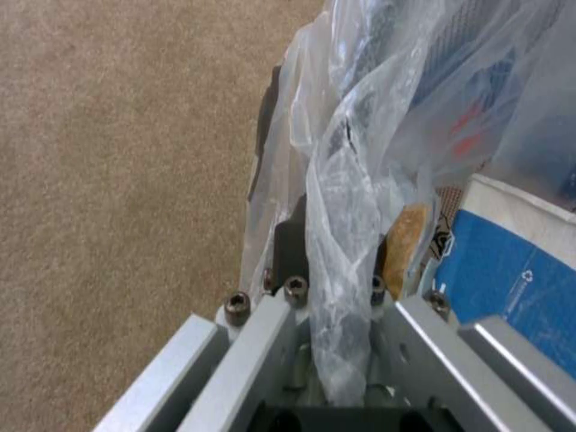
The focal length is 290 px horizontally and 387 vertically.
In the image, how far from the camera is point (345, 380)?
0.296 feet

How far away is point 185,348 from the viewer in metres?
0.076

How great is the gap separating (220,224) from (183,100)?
15.4 centimetres

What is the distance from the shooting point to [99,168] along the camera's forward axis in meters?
0.340

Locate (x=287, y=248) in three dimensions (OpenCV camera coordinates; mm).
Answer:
(-1, 9, 118)

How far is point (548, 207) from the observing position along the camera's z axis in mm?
189

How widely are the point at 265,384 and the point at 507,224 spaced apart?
20.8 centimetres

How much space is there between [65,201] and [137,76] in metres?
0.163

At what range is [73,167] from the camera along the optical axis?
332mm

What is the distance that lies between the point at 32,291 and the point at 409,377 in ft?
1.113

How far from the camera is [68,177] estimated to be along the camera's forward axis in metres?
0.326

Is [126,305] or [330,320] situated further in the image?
[126,305]

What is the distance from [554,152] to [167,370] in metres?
0.221

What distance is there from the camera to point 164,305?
30.4 cm

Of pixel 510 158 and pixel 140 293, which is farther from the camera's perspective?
pixel 140 293

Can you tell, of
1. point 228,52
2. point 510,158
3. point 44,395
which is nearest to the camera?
point 510,158

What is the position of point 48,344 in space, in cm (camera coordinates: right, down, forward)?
(-21.9, 8.5, 26.5)

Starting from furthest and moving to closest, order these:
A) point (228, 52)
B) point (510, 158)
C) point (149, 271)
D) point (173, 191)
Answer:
point (228, 52) > point (173, 191) > point (149, 271) > point (510, 158)

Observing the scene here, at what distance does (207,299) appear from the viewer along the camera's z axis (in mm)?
318

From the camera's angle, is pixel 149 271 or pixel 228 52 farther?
pixel 228 52

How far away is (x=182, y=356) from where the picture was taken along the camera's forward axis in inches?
2.90

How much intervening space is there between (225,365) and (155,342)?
0.838 feet

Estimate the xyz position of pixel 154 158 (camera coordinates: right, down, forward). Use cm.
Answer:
(-16.7, -5.7, 36.4)
